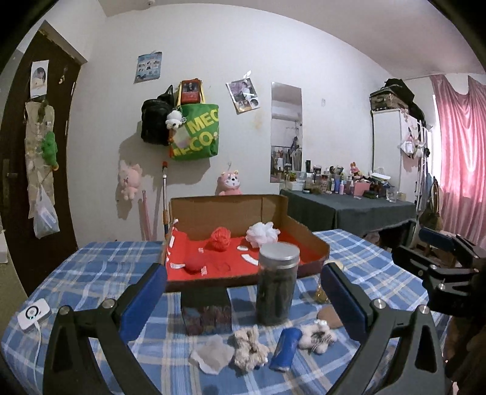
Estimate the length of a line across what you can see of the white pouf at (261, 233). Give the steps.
Physical span ≈ 9.8 cm
Edges: (246, 239), (277, 228)
Span in the image = sqrt((277 - 246)^2 + (239 - 228)^2) = 33 px
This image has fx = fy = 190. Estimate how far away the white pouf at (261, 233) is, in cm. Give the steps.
Depth = focal length * physical span / span in the image = 190 * 9.8 / 33 = 56.4 cm
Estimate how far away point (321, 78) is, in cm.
137.5
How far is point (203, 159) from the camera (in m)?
1.322
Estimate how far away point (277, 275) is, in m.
0.232
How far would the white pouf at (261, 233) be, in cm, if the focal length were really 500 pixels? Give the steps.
Depth = focal length * physical span / span in the image = 500 * 9.8 / 33 = 148.5 cm
